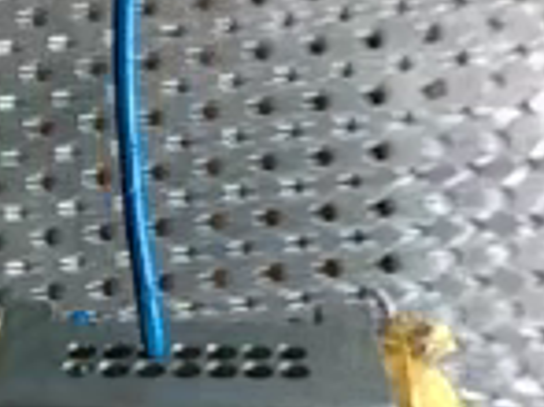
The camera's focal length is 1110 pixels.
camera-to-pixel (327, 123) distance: 16.2 inches
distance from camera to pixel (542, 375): 15.9 inches
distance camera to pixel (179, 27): 16.6 inches
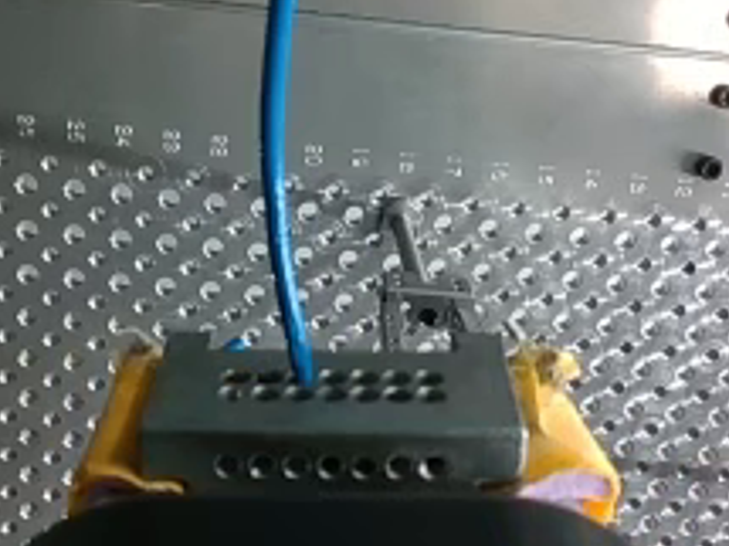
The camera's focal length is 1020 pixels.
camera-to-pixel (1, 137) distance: 17.6 inches
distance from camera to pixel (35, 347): 19.1 inches
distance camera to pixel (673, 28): 17.7 inches
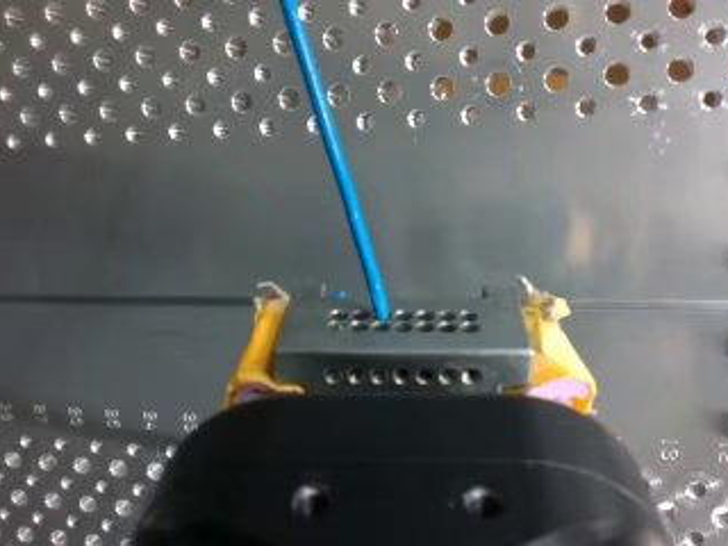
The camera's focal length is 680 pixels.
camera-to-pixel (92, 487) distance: 13.3 inches
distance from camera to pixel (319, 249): 11.1 inches
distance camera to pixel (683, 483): 9.8 inches
